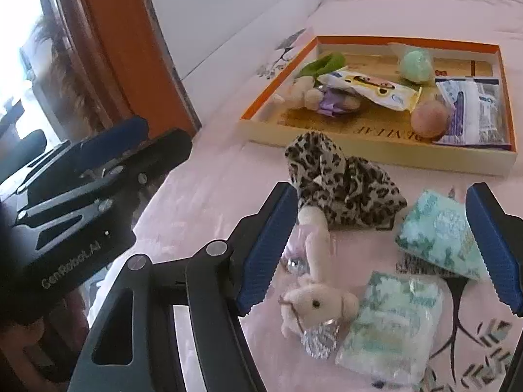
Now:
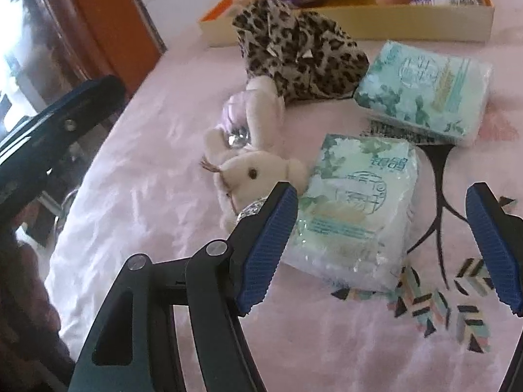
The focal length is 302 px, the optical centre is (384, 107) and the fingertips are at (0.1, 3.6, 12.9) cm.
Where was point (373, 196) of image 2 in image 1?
[409, 326]
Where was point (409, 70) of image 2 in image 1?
[442, 222]
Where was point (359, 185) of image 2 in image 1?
[400, 318]
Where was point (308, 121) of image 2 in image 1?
[352, 250]
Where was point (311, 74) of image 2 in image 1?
[357, 211]
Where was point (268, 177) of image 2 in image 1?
[328, 307]
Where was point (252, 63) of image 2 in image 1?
[302, 192]
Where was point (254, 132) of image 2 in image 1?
[313, 265]
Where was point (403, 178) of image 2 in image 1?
[432, 313]
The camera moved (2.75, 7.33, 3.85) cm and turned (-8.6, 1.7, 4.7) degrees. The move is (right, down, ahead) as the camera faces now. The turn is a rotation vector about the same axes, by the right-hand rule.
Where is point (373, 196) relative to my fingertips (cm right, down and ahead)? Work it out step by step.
In image 1: (409, 326)
Lens distortion: too large to triangulate
Depth by eye ≈ 13.8 cm
Right of the camera = (x − centre x) × depth ÷ focal length = (373 − 384) × 13.8 ÷ 302 = -0.5 cm
Down from the camera = (y − centre y) × depth ÷ focal length = (196 − 107) × 13.8 ÷ 302 = 4.1 cm
From the fingertips = (right, down, depth) − fingertips = (-0.5, 4.1, 13.8) − (0.1, 3.6, 12.9) = (-0.6, 0.5, 0.9) cm
Would the fingertips close on that exact spot? maybe
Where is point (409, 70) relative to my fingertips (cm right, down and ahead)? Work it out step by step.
In image 1: (442, 222)
Lens distortion: too large to triangulate
Depth by eye ≈ 18.5 cm
Right of the camera = (x − centre x) × depth ÷ focal length = (409 − 384) × 18.5 ÷ 302 = 1.5 cm
Down from the camera = (y − centre y) × depth ÷ focal length = (70 − 107) × 18.5 ÷ 302 = -2.3 cm
From the fingertips = (right, down, depth) − fingertips = (1.5, -2.3, 18.5) − (0.1, 3.6, 12.9) = (1.4, -5.9, 5.6) cm
Would the fingertips close on that exact spot? no
